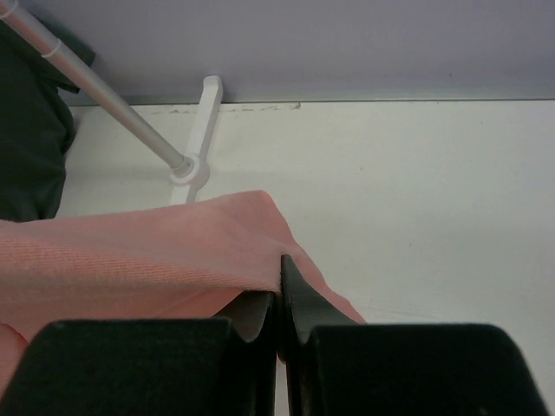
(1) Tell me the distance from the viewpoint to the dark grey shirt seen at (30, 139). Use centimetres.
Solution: 57.0 centimetres
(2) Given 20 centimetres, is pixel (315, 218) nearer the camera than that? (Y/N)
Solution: N
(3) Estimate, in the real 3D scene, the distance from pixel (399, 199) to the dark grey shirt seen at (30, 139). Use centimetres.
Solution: 60.2 centimetres
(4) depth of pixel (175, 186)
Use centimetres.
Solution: 51.8 centimetres
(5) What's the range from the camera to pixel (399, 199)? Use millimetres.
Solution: 438 millimetres
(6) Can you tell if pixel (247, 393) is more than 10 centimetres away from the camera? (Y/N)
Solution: N
